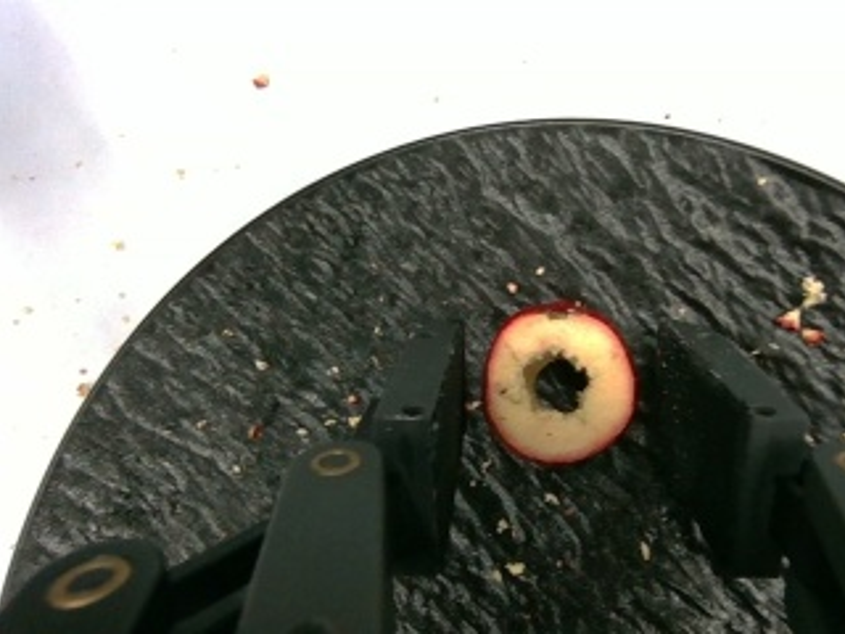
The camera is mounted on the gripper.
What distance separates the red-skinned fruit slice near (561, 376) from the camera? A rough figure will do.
It's about 10 cm away.
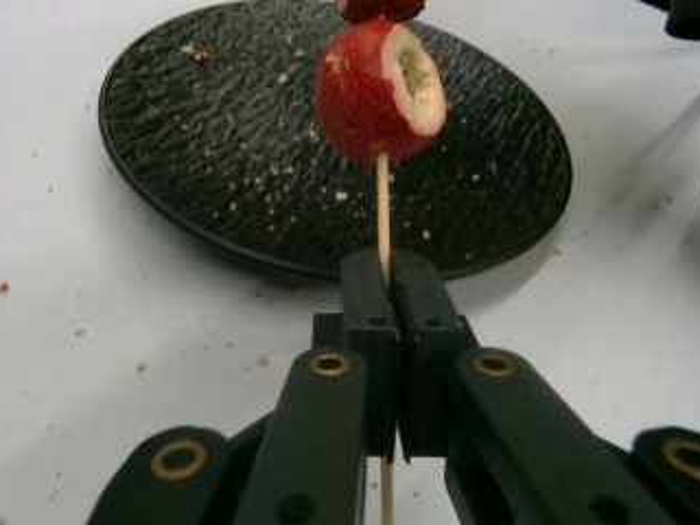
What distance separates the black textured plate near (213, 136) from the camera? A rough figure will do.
It's about 20 cm away.
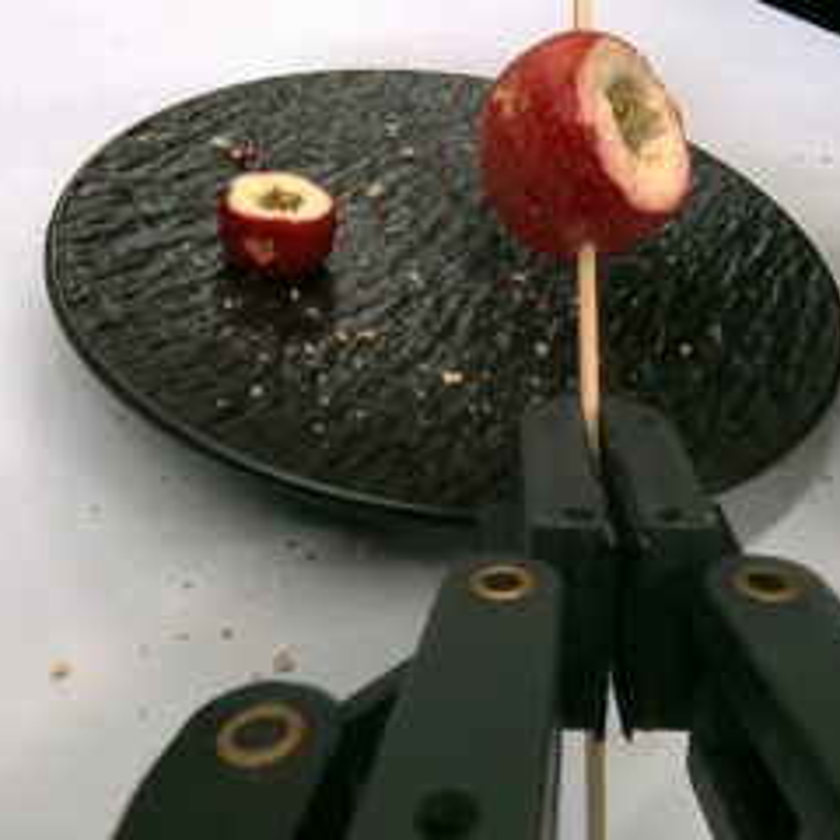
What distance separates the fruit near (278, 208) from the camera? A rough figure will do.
It's about 20 cm away.
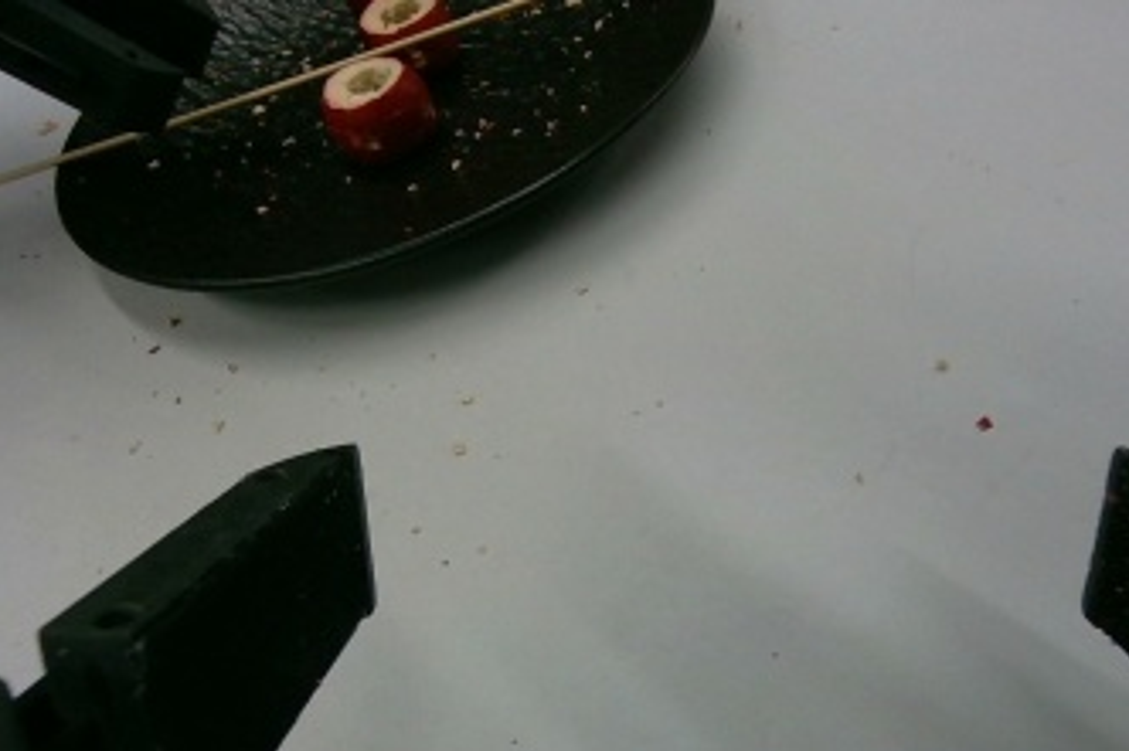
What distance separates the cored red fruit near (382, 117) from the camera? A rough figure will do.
It's about 20 cm away.
